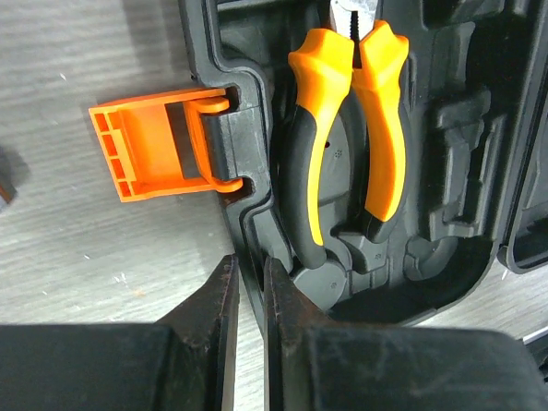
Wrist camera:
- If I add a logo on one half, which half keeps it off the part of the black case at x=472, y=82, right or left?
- Left
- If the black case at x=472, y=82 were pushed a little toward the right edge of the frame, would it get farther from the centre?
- Yes
